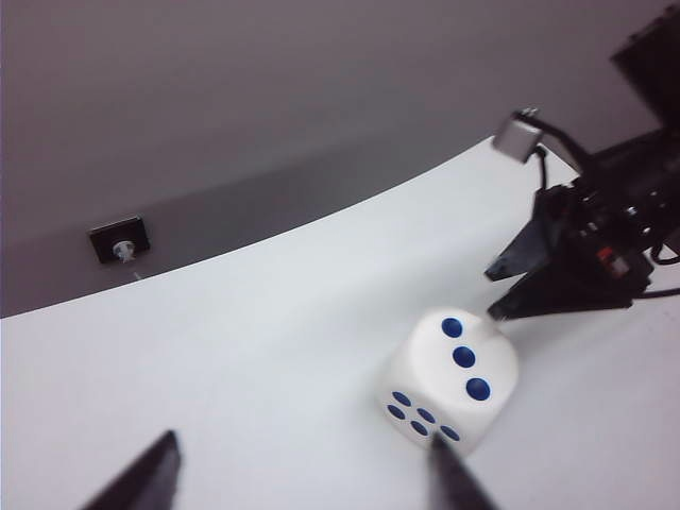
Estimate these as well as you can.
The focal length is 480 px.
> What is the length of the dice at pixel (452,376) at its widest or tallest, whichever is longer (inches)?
It comes to about 4.4 in.
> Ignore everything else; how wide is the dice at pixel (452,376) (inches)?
Somewhere near 3.0 in.
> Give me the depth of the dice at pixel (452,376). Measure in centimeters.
Looks like 32.7 cm.
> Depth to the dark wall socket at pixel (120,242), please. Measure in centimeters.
Roughly 83.5 cm.
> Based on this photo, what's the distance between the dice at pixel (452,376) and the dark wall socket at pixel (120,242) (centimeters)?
Close to 69.5 cm.
